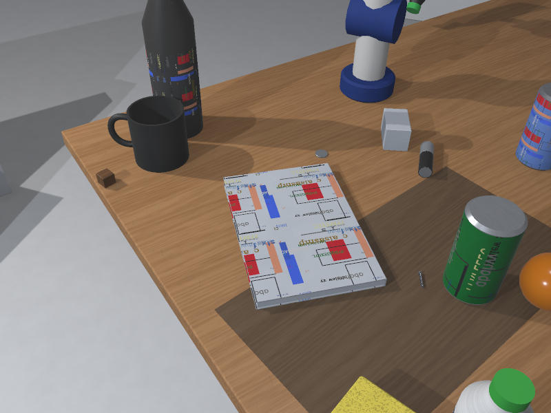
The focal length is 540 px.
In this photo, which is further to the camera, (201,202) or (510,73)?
(510,73)

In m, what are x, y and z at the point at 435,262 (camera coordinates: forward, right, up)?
(0.702, 0.206, -0.072)

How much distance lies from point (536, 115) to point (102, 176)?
0.644 m

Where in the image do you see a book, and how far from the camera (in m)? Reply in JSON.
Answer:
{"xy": [299, 236], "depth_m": 0.715}

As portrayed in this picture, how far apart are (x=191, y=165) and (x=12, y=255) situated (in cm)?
133.4

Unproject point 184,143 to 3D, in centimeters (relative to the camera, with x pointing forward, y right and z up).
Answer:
(83.2, -13.9, 9.6)

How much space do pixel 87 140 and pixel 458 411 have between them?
70.1cm

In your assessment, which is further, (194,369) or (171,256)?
(194,369)

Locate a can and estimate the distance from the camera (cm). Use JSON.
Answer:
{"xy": [483, 248], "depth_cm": 58.8}

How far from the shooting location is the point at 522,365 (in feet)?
1.939

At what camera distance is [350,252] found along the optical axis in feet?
2.275

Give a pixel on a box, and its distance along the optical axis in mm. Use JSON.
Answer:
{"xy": [395, 129], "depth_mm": 858}

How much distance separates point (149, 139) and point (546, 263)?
546mm

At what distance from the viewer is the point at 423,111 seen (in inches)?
38.32

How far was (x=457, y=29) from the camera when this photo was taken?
123.7cm

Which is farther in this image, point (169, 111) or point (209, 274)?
point (169, 111)

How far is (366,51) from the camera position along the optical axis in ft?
3.113

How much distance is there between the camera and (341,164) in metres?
0.854

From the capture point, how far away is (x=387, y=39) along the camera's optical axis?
36.12 inches

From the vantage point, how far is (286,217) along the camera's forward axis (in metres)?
0.742

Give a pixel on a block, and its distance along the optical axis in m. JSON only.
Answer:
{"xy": [105, 177], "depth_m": 0.795}
